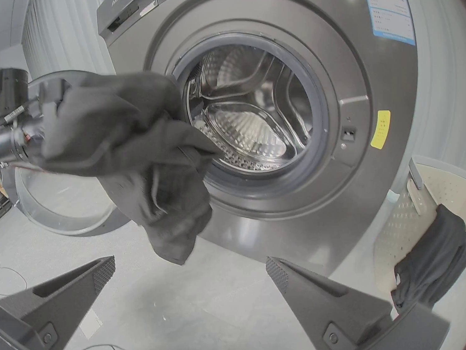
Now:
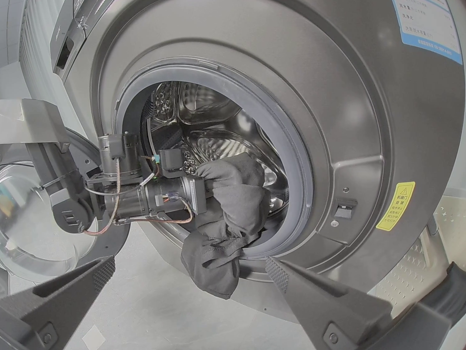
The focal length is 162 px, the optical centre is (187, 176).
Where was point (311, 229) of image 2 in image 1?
[327, 154]
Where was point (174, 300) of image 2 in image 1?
[190, 263]
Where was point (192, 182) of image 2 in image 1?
moved
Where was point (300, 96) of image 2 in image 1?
[319, 59]
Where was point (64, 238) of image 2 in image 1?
[93, 193]
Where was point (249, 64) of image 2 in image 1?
[290, 39]
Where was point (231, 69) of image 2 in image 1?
[280, 40]
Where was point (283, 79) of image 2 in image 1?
[309, 49]
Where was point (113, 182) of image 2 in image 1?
moved
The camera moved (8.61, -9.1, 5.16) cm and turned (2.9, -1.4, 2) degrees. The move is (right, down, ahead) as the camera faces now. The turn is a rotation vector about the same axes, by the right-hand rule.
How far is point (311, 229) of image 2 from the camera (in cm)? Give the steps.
Same point in image 1: (327, 154)
Lens distortion: too large to triangulate
Depth by eye ~ 14.7 cm
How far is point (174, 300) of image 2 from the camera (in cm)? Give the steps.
Same point in image 1: (190, 263)
Lens distortion: too large to triangulate
Depth by eye ~ 49.5 cm
